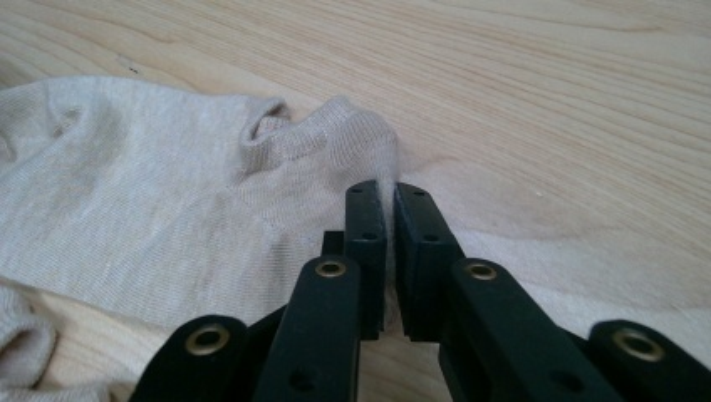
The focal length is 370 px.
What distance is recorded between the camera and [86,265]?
3.83 inches

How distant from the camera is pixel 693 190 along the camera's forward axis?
11.4 centimetres

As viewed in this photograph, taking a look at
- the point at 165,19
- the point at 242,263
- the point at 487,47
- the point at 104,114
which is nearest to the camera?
the point at 242,263

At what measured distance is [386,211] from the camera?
98mm

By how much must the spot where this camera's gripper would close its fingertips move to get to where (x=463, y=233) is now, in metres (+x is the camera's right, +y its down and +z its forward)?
(0.025, 0.004, 0.001)

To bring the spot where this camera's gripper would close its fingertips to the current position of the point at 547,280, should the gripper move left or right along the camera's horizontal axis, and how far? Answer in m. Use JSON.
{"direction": "right", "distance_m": 0.047}

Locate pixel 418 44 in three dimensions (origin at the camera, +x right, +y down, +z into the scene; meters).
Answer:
(0.027, -0.065, 0.152)

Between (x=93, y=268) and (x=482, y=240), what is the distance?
0.362ft

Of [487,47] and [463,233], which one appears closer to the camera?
[463,233]

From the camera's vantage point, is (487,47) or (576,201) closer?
(576,201)

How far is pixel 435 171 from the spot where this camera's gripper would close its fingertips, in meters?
0.027

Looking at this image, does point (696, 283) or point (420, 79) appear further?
point (420, 79)

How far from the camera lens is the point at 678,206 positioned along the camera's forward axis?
4.42 inches

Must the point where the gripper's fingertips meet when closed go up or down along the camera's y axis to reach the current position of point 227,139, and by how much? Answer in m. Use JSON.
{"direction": "up", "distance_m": 0.026}

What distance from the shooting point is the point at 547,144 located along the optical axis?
0.411ft

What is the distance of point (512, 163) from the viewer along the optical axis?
0.404 ft

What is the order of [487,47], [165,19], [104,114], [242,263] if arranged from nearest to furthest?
[242,263], [104,114], [487,47], [165,19]

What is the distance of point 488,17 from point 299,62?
0.275ft

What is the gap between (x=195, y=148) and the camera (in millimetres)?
118

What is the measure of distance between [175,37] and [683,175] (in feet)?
0.673

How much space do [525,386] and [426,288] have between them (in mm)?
30

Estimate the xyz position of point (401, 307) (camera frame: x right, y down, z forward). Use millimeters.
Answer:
(11, 24, 83)

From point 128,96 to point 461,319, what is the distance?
0.137 m

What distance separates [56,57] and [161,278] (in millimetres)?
141

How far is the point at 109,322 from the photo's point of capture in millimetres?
103

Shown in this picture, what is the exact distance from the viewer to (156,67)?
0.515ft

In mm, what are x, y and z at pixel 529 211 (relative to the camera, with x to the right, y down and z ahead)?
(55, 4, 115)
